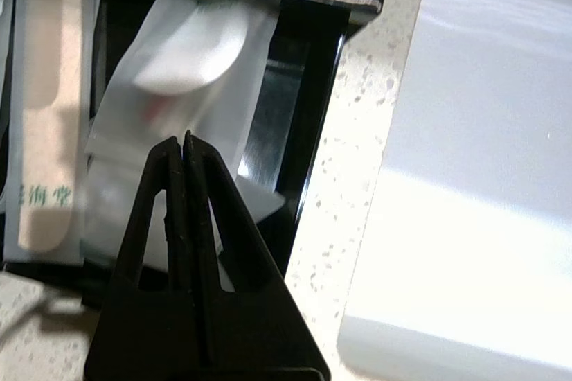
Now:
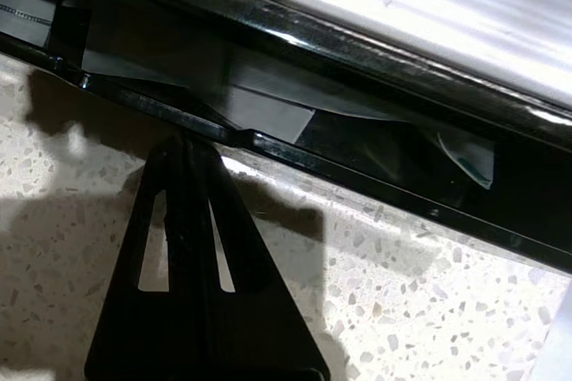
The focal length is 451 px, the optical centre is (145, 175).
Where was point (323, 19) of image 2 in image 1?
out of view
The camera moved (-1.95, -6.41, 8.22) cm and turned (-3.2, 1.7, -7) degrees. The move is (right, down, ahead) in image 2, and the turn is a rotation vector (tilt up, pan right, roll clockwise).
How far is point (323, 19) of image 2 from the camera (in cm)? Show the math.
Match in image 1: out of view, so can't triangulate
Estimated depth ~ 8.7 cm
